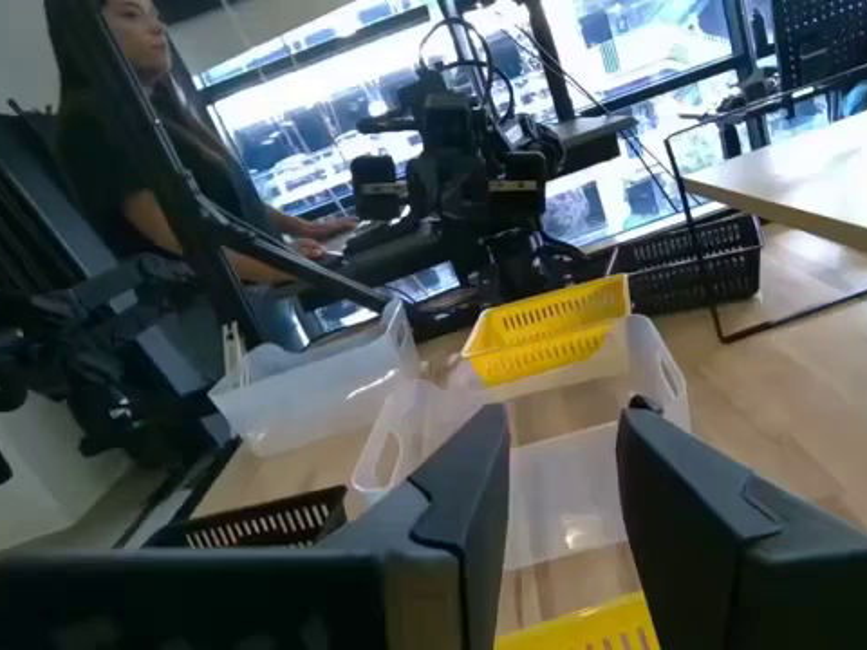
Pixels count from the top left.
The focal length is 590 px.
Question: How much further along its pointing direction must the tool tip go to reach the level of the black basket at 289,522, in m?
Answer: 0.221 metres in the pointing direction.

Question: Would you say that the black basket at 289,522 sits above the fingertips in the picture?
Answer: No.

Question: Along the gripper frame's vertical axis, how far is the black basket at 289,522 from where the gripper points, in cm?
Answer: Move the gripper 20.2 centimetres down.

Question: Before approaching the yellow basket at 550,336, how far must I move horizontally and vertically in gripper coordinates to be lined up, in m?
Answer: Go 0.022 metres right and 0.129 metres down.

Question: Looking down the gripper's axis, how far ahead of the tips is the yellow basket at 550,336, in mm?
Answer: 374 millimetres ahead.

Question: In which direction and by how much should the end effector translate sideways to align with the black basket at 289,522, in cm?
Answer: Probably 15.8 centimetres left.

